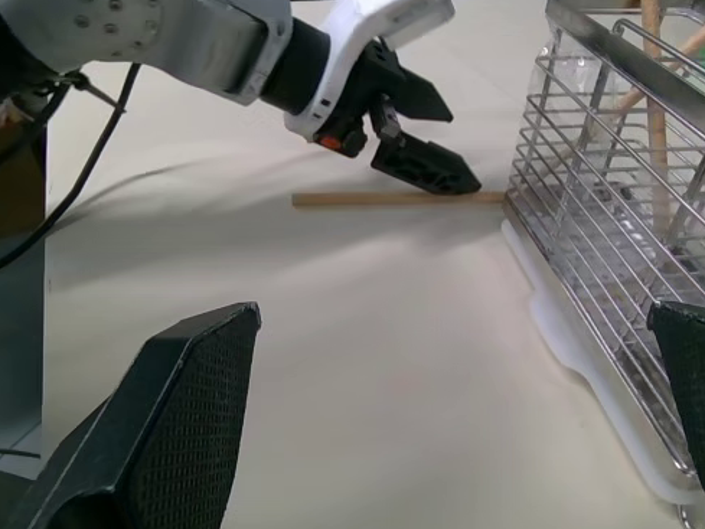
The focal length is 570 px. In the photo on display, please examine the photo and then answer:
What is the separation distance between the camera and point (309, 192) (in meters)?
0.394

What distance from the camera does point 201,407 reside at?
74mm

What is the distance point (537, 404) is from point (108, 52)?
0.260 m

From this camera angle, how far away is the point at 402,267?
33.9 cm

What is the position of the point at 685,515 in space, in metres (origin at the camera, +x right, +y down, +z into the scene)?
(0.136, 0.102, 0.222)

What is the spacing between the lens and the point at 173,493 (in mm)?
65

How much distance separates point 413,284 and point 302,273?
0.210 feet

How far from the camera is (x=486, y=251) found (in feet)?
1.165

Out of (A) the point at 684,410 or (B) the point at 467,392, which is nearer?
(A) the point at 684,410

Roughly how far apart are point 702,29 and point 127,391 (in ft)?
0.966

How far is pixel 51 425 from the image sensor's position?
0.821 feet

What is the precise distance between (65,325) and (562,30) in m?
0.288

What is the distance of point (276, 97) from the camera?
0.321 meters

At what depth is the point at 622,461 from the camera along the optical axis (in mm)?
241

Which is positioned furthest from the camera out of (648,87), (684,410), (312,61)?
(312,61)

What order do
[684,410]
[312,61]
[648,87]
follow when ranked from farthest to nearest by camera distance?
[312,61]
[648,87]
[684,410]

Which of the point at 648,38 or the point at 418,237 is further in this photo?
the point at 418,237

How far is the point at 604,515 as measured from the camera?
22.2 centimetres

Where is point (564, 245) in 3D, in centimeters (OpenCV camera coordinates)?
(11.7, -1.0, 31.1)

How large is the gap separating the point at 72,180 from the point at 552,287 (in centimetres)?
31.8

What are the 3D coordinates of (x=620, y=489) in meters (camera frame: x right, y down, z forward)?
(0.113, 0.095, 0.231)

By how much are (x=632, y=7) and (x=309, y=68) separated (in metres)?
0.163

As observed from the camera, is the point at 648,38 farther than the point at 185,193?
No
